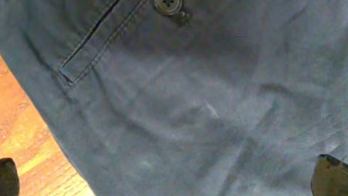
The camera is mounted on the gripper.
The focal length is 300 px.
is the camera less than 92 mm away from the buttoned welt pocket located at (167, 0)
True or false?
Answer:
false
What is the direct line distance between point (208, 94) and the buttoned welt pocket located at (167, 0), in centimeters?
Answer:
roughly 5.7 cm
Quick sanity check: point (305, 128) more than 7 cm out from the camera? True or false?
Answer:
true
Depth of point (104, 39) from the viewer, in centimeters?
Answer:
roughly 16.6 cm
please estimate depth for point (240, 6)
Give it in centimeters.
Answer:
roughly 15.9 cm
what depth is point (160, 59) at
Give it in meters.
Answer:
roughly 0.165 m
